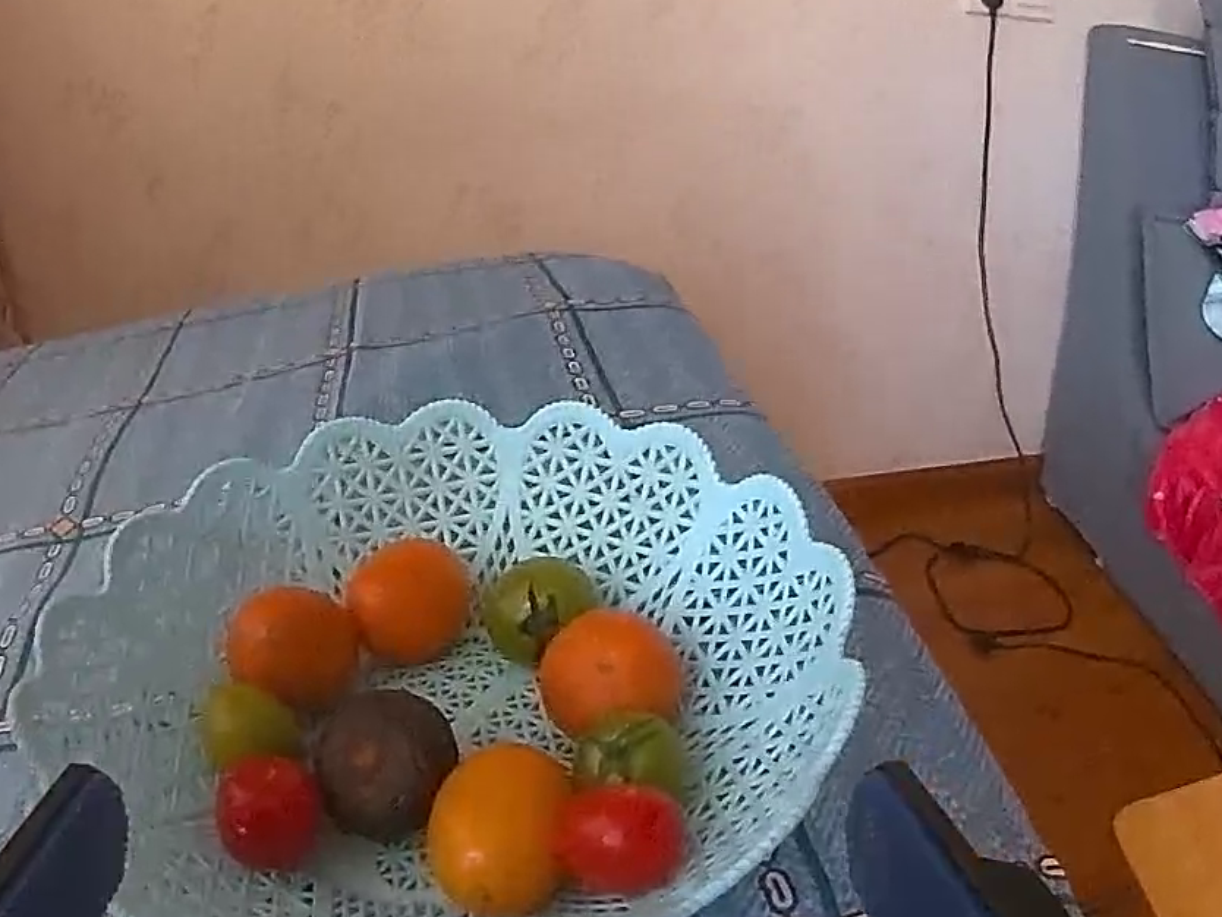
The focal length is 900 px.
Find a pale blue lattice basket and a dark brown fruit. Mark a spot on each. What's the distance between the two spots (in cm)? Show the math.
Pale blue lattice basket: at (635, 484), depth ≈ 28.5 cm
Dark brown fruit: at (384, 762), depth ≈ 21.2 cm
Gap in the image plane ≈ 10.1 cm
Depth gap = 28.5 - 21.2 = 7.3 cm
Straight-line distance = √(gap in the image plane² + depth gap²) = √(10.1² + 7.3²) = 12.5 cm
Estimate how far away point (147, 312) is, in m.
1.245
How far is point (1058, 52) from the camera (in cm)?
104.3
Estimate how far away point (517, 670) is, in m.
0.271
